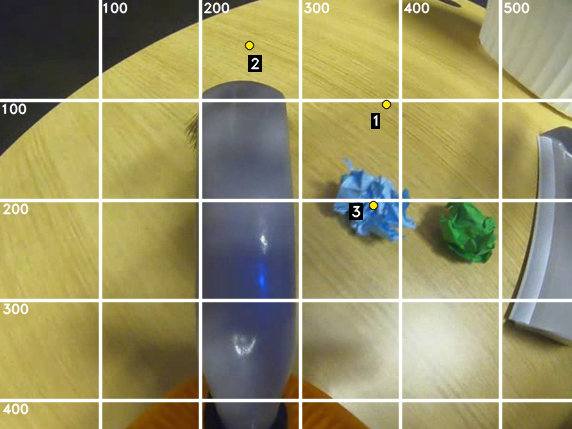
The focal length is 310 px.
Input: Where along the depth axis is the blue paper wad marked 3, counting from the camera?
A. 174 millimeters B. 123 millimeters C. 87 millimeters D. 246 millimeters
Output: A
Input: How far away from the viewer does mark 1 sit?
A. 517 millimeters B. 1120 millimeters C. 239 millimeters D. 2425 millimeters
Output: C
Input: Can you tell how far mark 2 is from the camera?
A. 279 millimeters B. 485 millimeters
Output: A
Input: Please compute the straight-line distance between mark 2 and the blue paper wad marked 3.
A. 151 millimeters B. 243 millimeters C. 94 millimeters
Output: B
